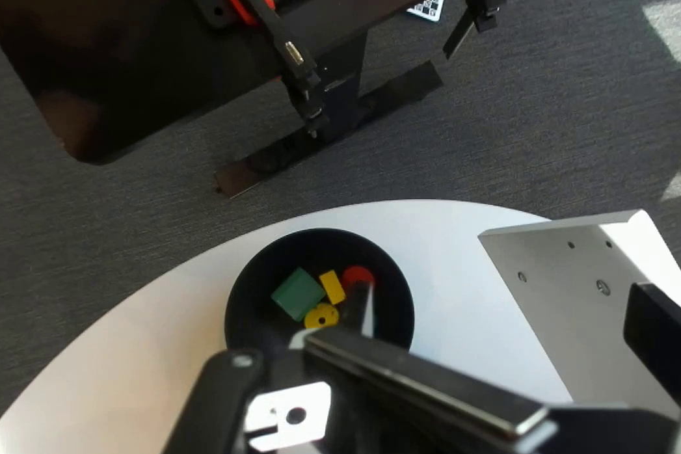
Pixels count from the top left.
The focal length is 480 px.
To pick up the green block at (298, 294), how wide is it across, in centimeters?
3.8 centimeters.

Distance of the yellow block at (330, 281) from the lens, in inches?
18.4 inches.

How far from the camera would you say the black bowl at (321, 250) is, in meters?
0.461 meters.

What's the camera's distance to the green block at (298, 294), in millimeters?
460 millimeters.

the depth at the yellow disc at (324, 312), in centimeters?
48.0 centimeters.

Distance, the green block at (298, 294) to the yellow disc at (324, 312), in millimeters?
36 millimeters.

